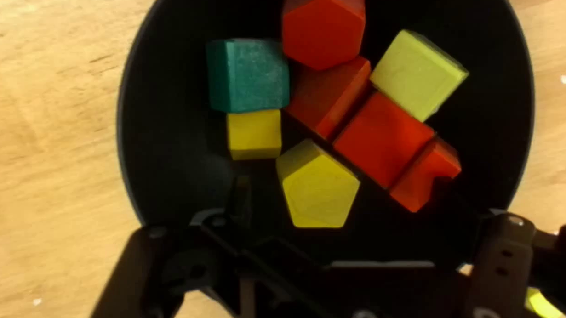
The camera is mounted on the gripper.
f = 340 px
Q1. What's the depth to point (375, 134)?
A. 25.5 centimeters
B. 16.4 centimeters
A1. B. 16.4 centimeters

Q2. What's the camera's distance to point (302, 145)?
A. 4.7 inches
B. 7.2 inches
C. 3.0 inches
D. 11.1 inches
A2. B. 7.2 inches

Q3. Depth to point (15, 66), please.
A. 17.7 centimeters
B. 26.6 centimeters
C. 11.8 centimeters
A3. A. 17.7 centimeters

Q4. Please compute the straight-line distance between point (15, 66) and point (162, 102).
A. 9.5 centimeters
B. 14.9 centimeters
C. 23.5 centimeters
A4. A. 9.5 centimeters

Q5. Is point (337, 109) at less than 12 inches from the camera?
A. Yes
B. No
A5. A. Yes

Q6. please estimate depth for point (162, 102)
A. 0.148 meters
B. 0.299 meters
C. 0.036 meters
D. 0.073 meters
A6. A. 0.148 meters

